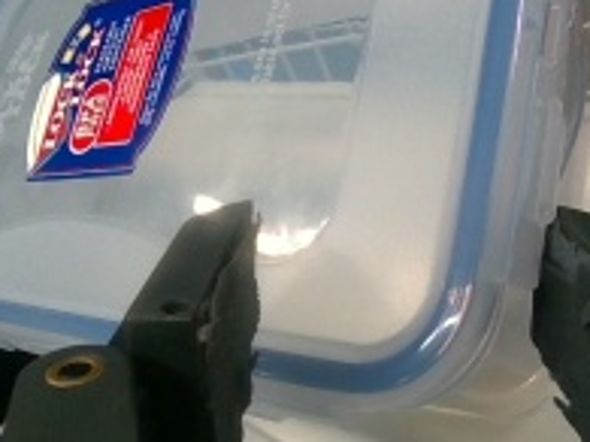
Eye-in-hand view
Is the camera more than 0.31 meters away from pixel (x=101, y=246)? Yes or no?
=> no
Locate the container and estimate the distance from the camera (m).
=> (x=328, y=95), 0.15 meters
Say the depth of pixel (x=125, y=164). A rough figure will do.
=> Pixel (x=125, y=164) sits about 0.19 meters away.
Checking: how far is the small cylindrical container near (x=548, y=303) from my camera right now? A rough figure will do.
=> I can't spot any small cylindrical container.
